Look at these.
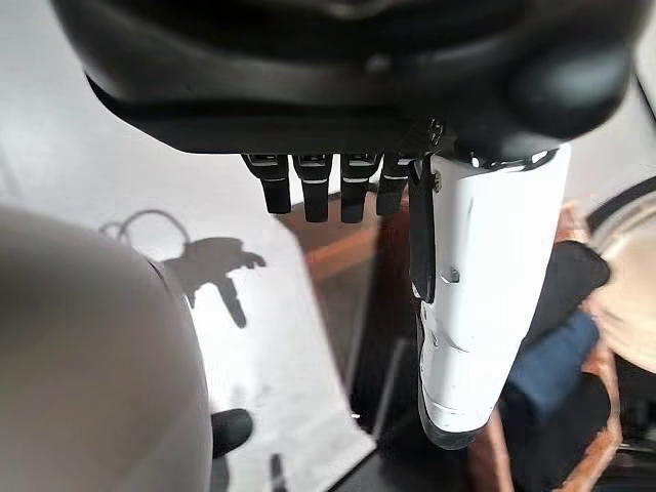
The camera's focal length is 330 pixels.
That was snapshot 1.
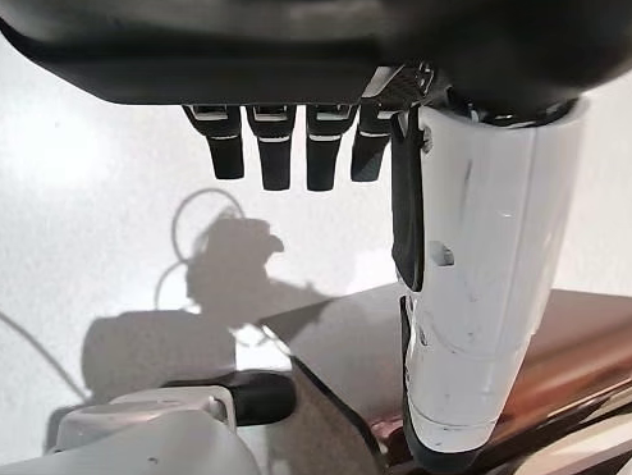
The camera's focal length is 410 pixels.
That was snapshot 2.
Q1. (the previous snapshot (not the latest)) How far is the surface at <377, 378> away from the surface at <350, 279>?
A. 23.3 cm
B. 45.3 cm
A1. A

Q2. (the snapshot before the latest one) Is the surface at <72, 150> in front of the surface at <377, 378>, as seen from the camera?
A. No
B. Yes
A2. B

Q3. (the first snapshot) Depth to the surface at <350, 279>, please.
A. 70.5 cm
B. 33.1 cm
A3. A

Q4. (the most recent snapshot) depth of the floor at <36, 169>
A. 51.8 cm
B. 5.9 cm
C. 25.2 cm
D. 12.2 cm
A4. A

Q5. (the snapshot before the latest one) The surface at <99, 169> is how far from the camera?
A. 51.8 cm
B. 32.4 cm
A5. A

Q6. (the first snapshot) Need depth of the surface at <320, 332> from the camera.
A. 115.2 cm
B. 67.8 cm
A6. B

